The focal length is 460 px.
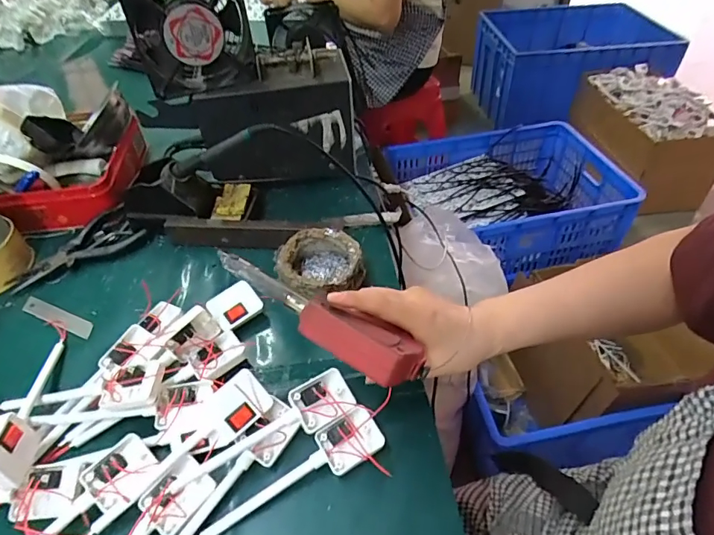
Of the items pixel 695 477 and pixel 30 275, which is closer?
pixel 695 477

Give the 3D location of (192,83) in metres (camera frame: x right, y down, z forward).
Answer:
(-0.185, -0.207, 0.519)

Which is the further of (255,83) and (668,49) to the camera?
(668,49)

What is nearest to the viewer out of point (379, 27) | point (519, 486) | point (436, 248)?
point (519, 486)

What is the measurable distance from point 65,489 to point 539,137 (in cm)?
139.2

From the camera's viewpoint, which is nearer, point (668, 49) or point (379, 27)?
point (379, 27)

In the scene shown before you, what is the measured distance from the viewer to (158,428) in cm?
38.1

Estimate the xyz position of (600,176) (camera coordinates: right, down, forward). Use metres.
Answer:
(0.657, -0.245, 1.245)

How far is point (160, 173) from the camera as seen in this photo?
0.528 m

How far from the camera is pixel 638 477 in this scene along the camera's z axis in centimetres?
25.4

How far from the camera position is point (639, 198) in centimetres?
111.3

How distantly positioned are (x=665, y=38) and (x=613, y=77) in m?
0.258

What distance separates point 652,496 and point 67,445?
0.415m

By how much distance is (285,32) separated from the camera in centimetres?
75.1

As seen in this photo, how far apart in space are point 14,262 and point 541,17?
215.5cm

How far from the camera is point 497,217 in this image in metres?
1.197

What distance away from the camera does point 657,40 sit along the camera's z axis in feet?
5.497

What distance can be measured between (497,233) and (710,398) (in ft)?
2.832

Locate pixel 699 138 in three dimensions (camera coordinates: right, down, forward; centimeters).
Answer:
(106.0, -39.8, 142.8)

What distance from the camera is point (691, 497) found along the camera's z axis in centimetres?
20.9

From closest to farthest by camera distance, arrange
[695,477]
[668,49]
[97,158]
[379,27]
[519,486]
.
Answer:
1. [695,477]
2. [519,486]
3. [97,158]
4. [379,27]
5. [668,49]

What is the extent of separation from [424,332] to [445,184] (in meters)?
0.982

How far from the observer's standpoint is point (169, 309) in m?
0.460
